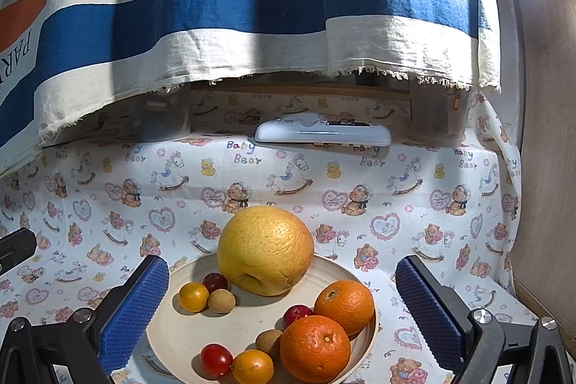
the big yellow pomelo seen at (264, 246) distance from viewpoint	22 cm
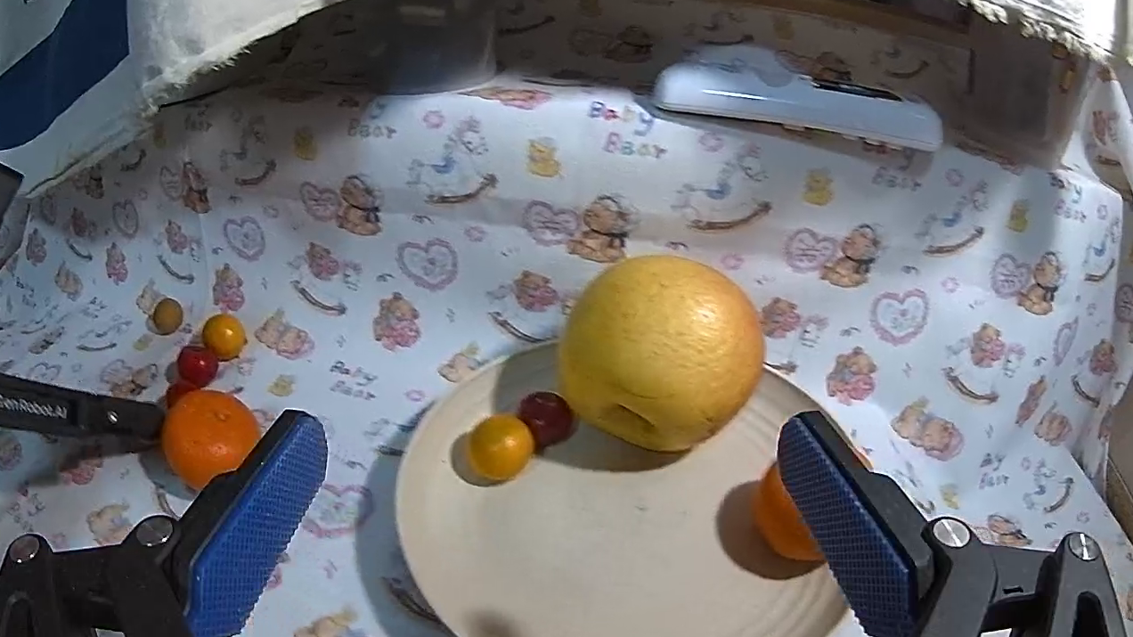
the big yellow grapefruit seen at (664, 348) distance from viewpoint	20 cm
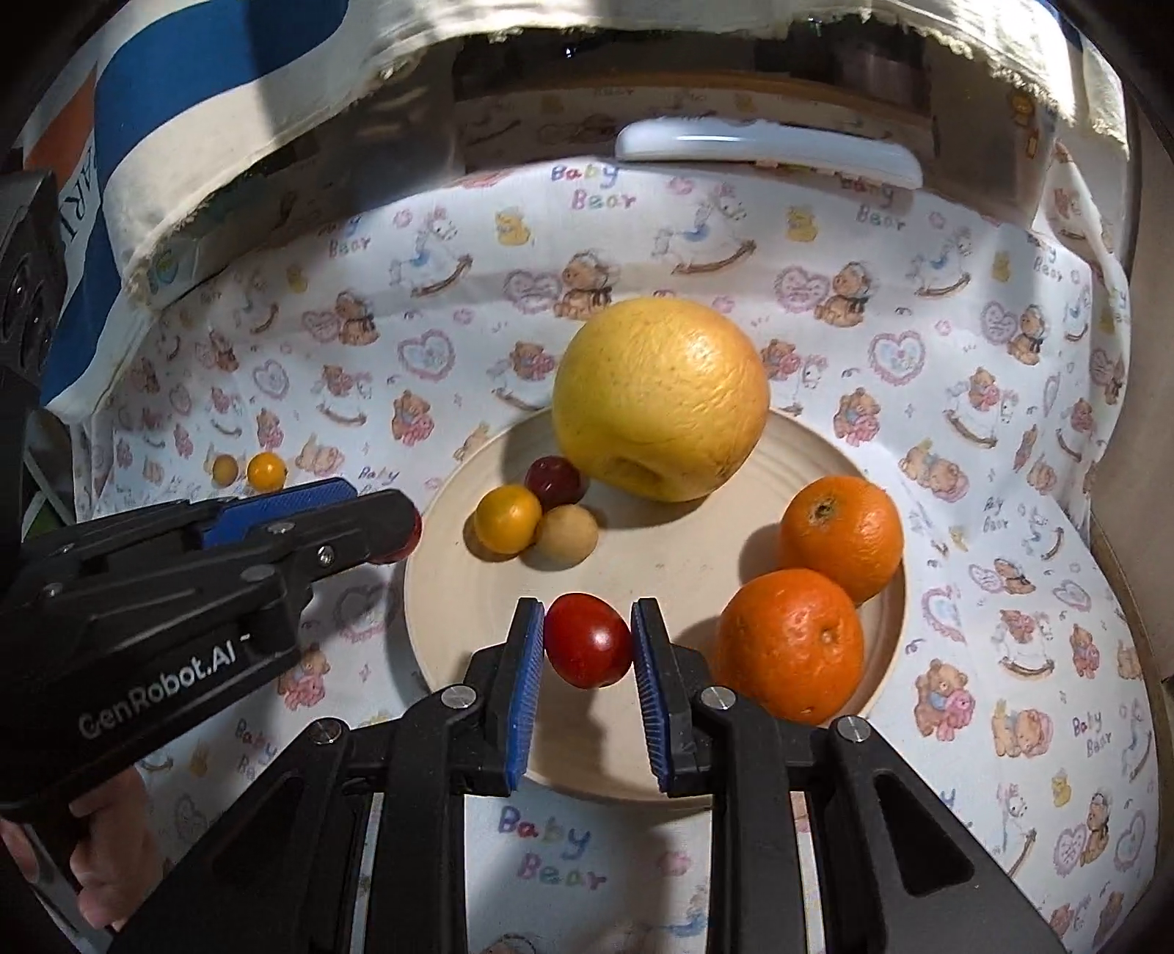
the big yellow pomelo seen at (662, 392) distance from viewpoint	15 cm
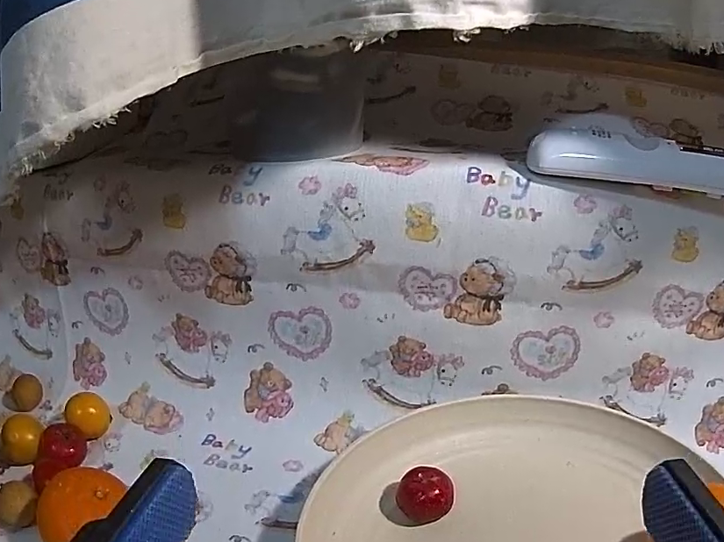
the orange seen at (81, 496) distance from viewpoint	18 cm
